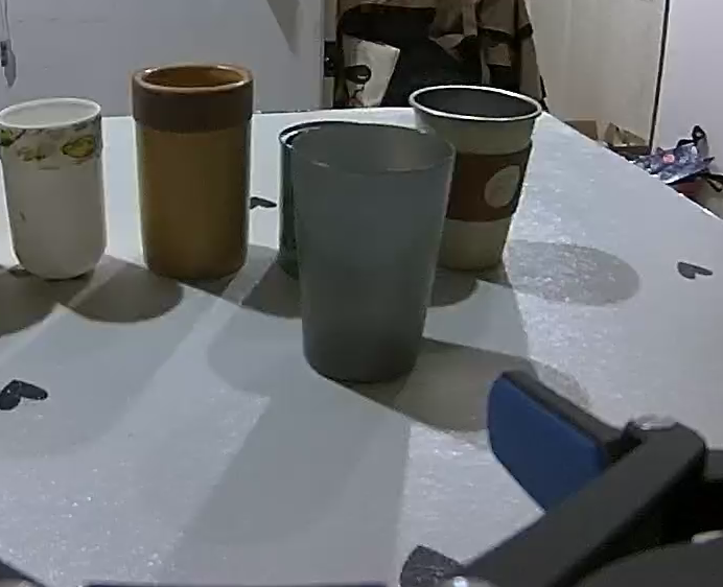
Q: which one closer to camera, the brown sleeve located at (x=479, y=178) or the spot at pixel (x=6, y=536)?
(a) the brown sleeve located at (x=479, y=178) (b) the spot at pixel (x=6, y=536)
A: (b)
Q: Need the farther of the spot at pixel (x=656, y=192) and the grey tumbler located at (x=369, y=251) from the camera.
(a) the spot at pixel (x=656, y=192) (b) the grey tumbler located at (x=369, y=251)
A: (a)
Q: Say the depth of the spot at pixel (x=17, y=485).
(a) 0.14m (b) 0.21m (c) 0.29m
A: (c)
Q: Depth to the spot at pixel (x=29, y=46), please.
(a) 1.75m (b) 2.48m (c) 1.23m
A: (c)
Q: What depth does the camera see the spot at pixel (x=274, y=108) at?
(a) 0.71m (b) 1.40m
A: (b)
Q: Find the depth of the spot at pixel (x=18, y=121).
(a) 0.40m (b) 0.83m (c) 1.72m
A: (a)
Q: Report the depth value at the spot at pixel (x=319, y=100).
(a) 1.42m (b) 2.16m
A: (a)
